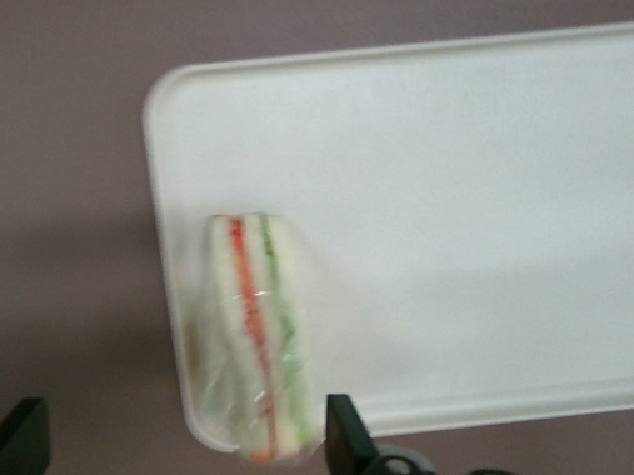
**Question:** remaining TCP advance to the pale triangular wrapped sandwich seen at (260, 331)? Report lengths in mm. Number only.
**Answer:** 107

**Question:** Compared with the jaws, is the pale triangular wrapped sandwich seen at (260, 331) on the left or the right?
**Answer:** right

